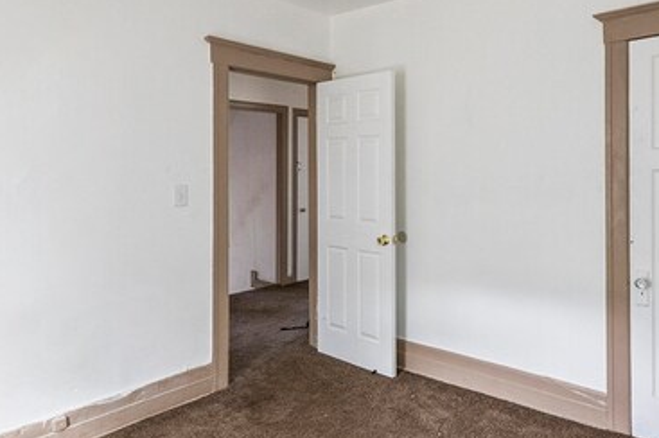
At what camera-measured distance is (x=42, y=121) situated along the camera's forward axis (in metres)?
2.60

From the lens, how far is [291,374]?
11.4 ft

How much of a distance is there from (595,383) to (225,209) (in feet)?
7.65

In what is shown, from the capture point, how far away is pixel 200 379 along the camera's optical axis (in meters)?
3.21

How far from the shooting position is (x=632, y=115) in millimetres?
2170

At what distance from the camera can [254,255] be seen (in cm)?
622

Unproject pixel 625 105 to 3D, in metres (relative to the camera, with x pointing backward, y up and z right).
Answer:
(-2.19, 0.57, 1.48)

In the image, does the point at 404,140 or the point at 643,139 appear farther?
the point at 404,140

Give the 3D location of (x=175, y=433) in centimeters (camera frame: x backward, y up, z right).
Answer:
(-283, -107, -74)

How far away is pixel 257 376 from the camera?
3.47m

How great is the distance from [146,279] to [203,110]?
3.32 feet

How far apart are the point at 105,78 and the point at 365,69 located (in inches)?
64.0

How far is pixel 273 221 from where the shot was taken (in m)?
5.98

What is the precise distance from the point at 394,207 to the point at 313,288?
3.62 feet

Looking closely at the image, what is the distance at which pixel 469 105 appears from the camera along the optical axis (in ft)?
9.47

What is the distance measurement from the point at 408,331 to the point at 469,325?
49cm

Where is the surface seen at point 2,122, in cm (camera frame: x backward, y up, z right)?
(-250, 45, -143)

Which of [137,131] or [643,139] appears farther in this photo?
[137,131]

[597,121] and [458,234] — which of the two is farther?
[458,234]

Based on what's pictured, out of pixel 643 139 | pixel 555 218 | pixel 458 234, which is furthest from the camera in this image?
pixel 458 234

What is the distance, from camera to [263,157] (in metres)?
6.01

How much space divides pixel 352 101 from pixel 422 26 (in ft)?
2.31

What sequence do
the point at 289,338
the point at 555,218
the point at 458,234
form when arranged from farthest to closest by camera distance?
the point at 289,338 → the point at 458,234 → the point at 555,218
